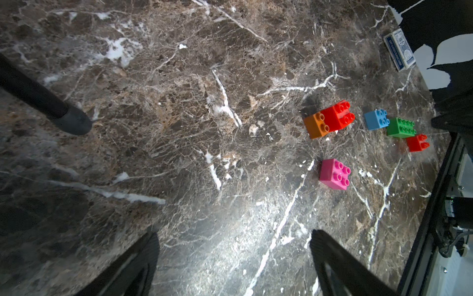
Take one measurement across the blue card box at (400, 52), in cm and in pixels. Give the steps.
Physical size ≈ 9.2 cm
Endpoints: (391, 32), (407, 68)
Apparent size = sqrt((407 - 391)^2 + (68 - 32)^2) = 39 px
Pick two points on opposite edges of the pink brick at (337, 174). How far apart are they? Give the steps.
Physical size ≈ 3.9 cm
Endpoints: (320, 171), (348, 176)
Apparent size = sqrt((348 - 320)^2 + (176 - 171)^2) = 28 px
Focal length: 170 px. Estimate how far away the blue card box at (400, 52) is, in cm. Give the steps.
Distance from the camera = focal length * physical size / apparent size = 170 * 9.2 / 39 = 40.1 cm
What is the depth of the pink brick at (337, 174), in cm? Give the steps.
Distance from the camera = focal length * physical size / apparent size = 170 * 3.9 / 28 = 23.7 cm
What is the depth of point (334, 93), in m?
0.294
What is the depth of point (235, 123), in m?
0.200
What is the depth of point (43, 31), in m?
0.139
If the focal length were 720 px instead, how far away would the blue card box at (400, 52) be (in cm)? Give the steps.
Distance from the camera = focal length * physical size / apparent size = 720 * 9.2 / 39 = 169.8 cm
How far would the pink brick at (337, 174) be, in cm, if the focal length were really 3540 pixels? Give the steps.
Distance from the camera = focal length * physical size / apparent size = 3540 * 3.9 / 28 = 493.1 cm
